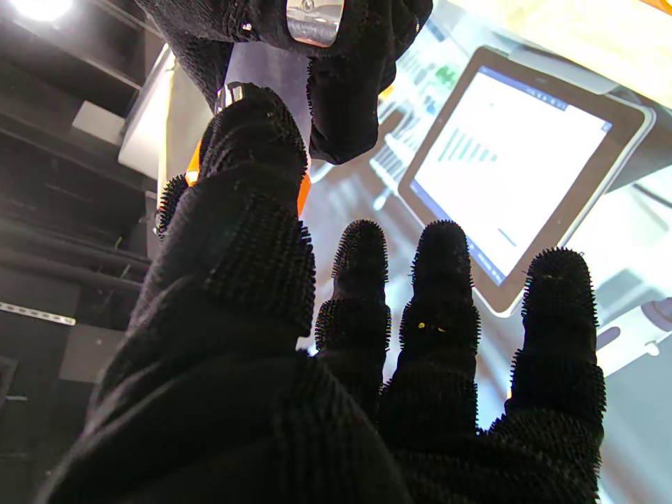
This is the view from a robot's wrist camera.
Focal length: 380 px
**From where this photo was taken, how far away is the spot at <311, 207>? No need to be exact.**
about 108 centimetres

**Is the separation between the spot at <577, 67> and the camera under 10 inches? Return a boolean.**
false

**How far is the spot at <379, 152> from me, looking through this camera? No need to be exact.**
about 97 centimetres

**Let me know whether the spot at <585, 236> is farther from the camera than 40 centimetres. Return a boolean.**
true

